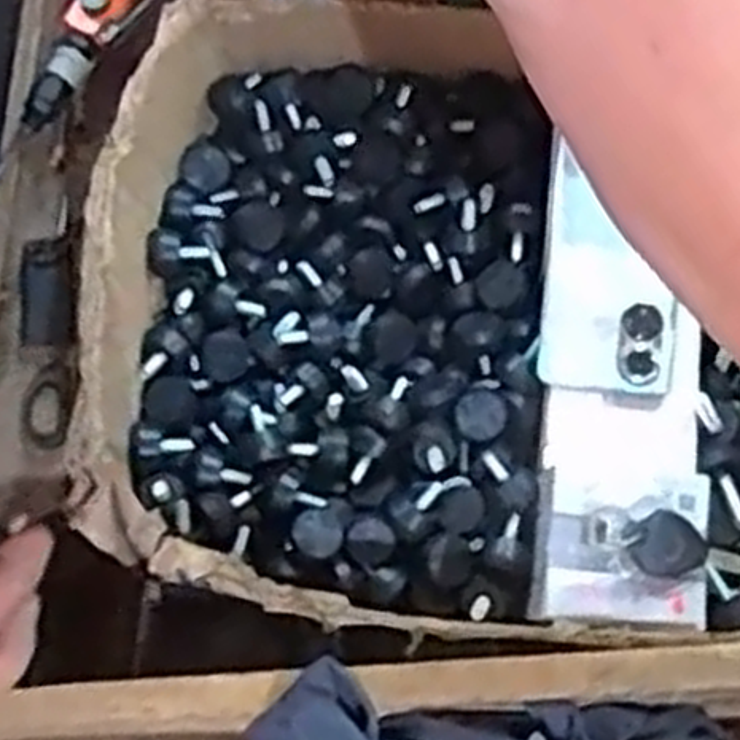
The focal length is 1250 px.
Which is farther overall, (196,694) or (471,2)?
(471,2)

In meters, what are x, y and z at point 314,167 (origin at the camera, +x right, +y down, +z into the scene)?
(-0.032, -0.118, 0.739)

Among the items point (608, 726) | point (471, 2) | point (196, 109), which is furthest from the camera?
point (196, 109)

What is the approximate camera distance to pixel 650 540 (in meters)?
0.632

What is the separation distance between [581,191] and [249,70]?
209 mm

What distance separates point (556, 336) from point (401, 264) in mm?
106

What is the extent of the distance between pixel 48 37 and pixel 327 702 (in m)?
0.502

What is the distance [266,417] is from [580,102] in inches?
13.96

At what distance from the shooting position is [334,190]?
0.733 metres

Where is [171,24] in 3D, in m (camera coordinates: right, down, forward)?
(-0.106, -0.184, 0.676)

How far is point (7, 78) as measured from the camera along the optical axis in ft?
2.658

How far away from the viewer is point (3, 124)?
0.809m

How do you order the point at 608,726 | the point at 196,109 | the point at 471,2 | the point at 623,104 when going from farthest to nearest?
1. the point at 196,109
2. the point at 471,2
3. the point at 608,726
4. the point at 623,104

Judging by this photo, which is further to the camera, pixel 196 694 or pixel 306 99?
pixel 306 99

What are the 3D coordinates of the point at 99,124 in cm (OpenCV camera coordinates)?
(-18.0, -16.4, 84.6)

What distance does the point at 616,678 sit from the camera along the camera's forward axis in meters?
0.569

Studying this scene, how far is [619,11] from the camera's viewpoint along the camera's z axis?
372 mm

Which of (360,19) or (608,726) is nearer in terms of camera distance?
(608,726)

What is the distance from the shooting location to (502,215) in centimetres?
72.9

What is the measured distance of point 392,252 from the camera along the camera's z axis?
750 millimetres

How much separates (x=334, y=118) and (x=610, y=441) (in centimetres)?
25.0

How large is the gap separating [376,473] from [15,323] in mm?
268

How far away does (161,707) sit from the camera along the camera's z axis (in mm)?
567
